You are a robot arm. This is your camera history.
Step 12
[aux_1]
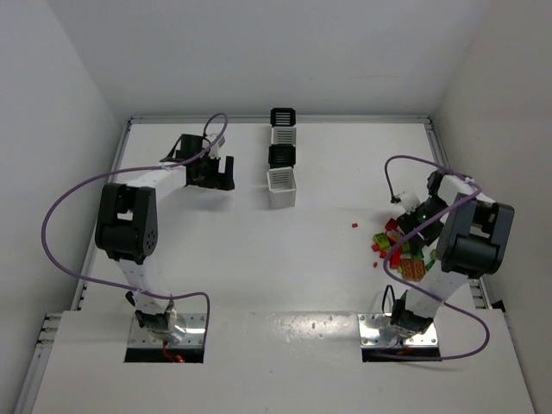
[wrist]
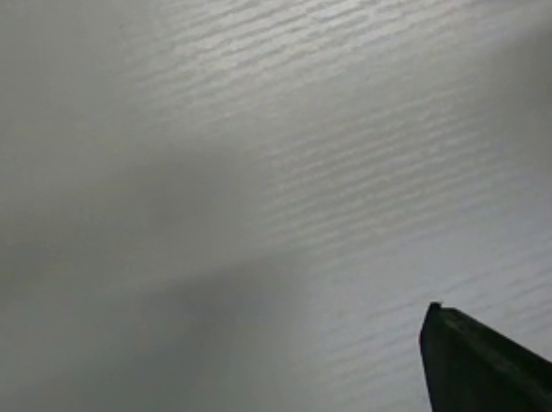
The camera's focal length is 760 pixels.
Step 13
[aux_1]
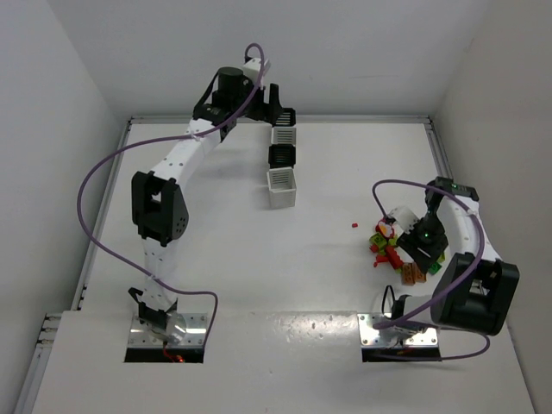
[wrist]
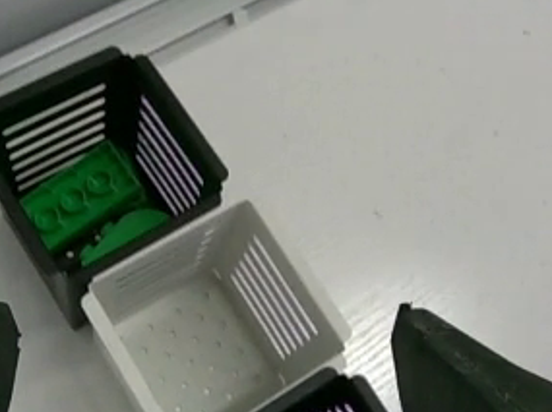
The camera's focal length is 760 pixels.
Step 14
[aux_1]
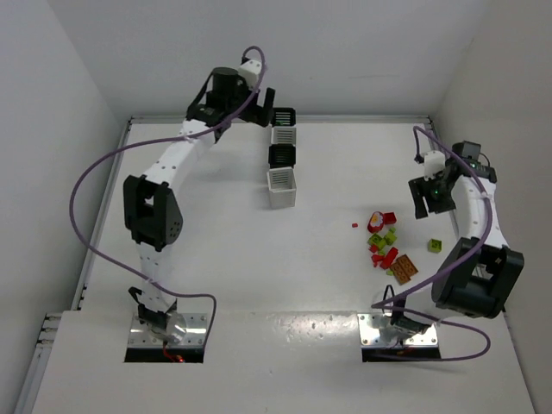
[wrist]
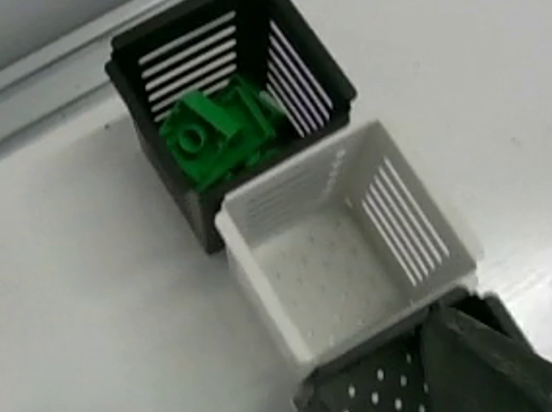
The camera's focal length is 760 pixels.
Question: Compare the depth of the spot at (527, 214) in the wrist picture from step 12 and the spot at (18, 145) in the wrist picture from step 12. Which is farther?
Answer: the spot at (527, 214) in the wrist picture from step 12

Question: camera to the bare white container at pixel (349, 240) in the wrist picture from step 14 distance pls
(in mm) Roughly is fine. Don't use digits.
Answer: four hundred nine millimetres

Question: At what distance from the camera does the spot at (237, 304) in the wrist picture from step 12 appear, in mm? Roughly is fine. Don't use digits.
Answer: two hundred millimetres

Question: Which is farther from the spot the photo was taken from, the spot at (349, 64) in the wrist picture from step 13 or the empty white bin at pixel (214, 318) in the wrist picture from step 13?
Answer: the spot at (349, 64) in the wrist picture from step 13

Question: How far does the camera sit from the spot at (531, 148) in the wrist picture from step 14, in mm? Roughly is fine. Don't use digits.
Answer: four hundred thirty-three millimetres

